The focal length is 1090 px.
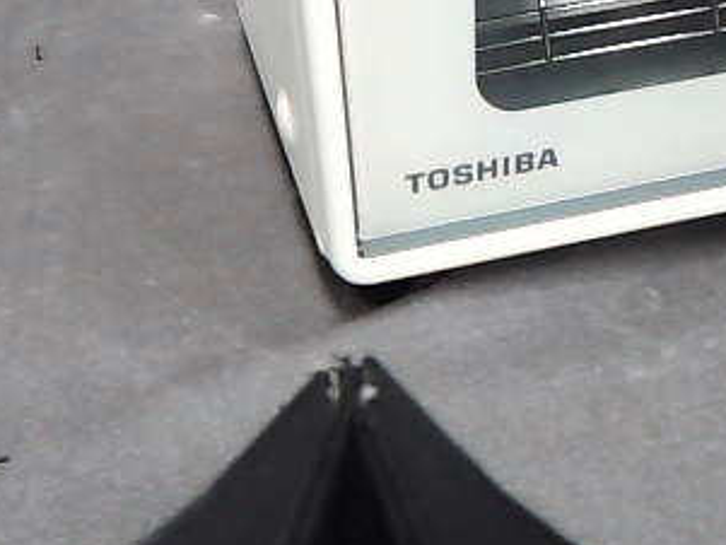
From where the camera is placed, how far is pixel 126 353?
0.315 meters

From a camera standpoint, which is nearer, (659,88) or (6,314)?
(659,88)

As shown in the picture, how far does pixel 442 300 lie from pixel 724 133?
0.301 feet

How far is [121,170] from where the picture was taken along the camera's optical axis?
393 mm

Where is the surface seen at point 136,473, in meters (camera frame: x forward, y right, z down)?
(0.280, -0.057, 0.050)

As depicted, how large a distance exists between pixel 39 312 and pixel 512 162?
5.94 inches

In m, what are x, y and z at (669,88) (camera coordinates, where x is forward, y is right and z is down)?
(0.277, 0.078, -0.047)

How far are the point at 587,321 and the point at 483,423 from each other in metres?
0.049

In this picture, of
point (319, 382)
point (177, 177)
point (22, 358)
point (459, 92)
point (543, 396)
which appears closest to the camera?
point (319, 382)

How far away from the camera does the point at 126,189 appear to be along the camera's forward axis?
383 millimetres

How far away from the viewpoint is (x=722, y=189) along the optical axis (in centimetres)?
30.1

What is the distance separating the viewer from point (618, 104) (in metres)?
0.277

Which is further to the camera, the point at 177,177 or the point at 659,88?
the point at 177,177

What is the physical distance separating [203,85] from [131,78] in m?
0.033

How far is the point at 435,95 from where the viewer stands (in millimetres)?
263

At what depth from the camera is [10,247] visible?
0.360 m

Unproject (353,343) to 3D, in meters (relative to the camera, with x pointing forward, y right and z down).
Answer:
(0.311, -0.003, 0.020)

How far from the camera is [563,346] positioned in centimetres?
30.5

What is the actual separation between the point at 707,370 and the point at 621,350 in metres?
0.023

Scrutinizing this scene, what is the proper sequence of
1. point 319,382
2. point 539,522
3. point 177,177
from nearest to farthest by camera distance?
point 539,522
point 319,382
point 177,177

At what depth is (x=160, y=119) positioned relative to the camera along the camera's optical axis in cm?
42.0

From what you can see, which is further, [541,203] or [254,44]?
[254,44]

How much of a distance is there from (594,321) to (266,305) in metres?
0.095
